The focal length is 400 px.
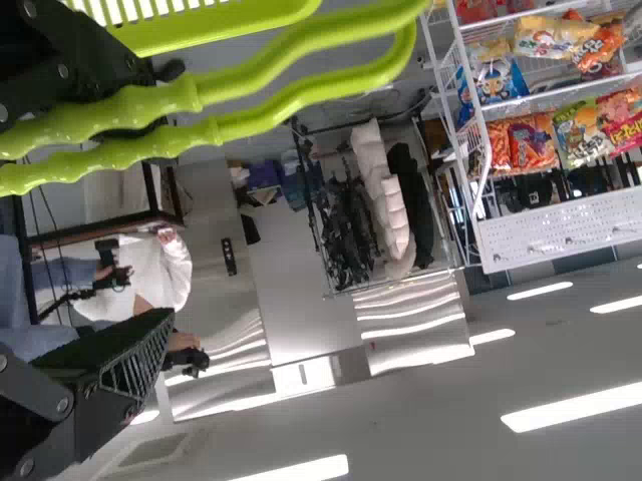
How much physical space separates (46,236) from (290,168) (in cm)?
280.8

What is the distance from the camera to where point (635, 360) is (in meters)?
3.433

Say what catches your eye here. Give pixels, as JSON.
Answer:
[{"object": "handles", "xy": [272, 110]}]

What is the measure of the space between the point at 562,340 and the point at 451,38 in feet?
11.504

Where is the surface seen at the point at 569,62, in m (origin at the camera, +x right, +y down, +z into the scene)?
(1.035, -0.725, 1.620)

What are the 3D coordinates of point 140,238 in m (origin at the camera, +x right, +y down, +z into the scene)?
(-0.883, 0.011, 1.934)

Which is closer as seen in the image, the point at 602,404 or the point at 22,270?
the point at 22,270

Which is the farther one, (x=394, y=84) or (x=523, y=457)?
(x=394, y=84)

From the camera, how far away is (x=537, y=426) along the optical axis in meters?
2.675

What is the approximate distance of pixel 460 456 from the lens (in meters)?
2.545

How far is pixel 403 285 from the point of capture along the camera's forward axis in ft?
12.198

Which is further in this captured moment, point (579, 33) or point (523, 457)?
point (523, 457)

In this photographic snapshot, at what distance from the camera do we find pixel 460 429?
2894mm

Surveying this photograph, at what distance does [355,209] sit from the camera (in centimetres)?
333.4

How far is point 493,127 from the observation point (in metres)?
1.420

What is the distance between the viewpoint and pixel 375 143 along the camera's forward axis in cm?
326.2

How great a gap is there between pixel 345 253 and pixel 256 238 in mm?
2088

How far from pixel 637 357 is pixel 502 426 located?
66.11 inches
